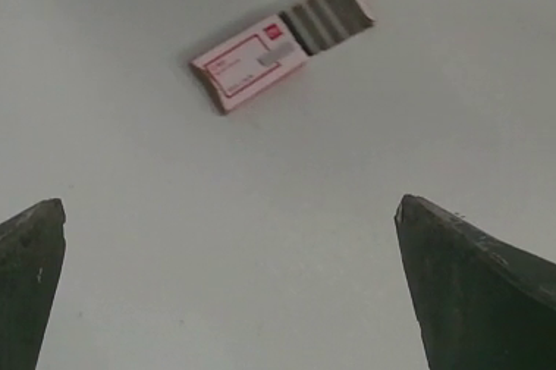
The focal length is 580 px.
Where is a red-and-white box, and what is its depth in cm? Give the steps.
Location: (253, 60)
Edges: (235, 37), (266, 86)
Span in pixels = √((266 - 235)² + (86 - 37)²) = 58 px
Physical span ≈ 3.9 cm
Depth = focal length · physical span / span in pixels = 580 · 3.9 / 58 = 39.0 cm
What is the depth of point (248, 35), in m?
0.379
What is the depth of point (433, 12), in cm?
42.2
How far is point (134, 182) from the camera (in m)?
0.334
